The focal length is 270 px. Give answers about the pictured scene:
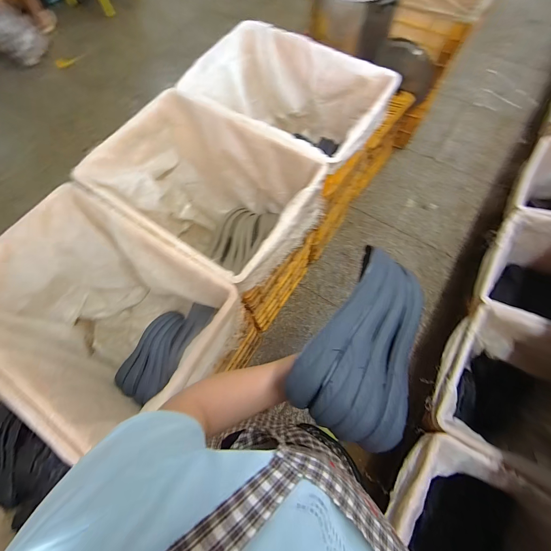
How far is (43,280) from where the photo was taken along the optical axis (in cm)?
84.4

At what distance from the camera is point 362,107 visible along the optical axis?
105.2 centimetres

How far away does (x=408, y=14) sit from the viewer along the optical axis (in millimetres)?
1253

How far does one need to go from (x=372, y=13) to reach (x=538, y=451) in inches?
67.20

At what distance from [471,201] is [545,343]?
3.291 ft

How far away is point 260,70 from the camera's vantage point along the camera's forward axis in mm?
1146

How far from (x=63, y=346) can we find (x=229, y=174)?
80.1 cm

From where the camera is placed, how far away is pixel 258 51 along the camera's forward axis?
3.590 ft

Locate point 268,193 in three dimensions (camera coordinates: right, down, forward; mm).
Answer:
(-27, -317, 1040)

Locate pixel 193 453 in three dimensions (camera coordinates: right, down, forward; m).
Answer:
(-0.072, 0.155, 0.234)

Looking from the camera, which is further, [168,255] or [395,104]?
[395,104]

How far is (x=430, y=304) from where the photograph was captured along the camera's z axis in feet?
4.814

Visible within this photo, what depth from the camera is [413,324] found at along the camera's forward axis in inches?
16.31

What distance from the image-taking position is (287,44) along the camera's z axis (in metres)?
1.038

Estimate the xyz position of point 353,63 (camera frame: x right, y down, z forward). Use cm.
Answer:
(28.4, -77.0, 97.5)

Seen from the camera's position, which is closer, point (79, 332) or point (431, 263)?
point (79, 332)

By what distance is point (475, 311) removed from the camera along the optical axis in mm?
1014

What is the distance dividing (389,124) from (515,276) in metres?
0.947

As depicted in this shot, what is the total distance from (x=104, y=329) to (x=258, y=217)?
0.726 metres

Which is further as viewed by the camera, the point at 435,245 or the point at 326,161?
the point at 435,245

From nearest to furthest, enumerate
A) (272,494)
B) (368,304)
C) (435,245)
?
(272,494) < (368,304) < (435,245)

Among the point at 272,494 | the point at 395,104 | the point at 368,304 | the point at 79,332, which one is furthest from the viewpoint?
the point at 395,104

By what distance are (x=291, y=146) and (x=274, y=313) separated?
0.849 meters
